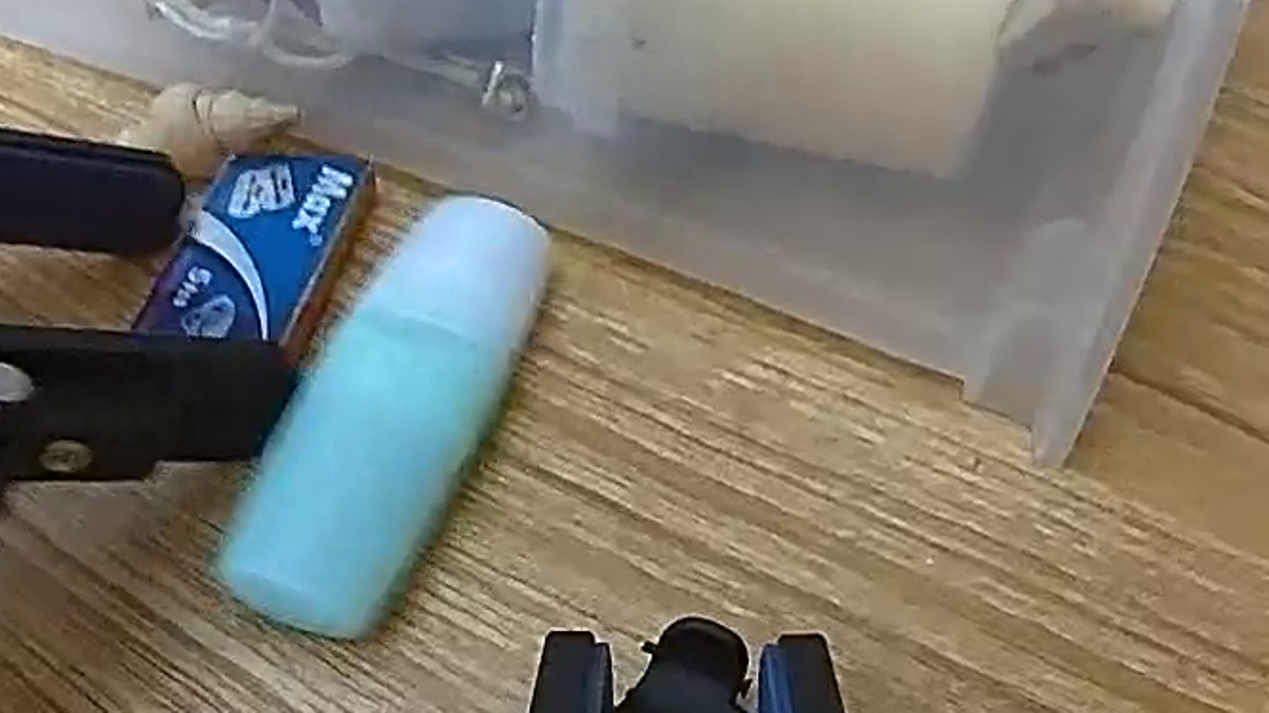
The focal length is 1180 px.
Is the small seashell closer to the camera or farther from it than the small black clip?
farther
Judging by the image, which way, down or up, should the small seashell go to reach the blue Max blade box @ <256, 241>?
down
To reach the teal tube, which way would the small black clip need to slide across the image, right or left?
left
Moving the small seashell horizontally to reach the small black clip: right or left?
right
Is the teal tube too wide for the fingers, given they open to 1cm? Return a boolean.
true
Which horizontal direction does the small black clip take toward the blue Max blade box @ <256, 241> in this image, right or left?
left
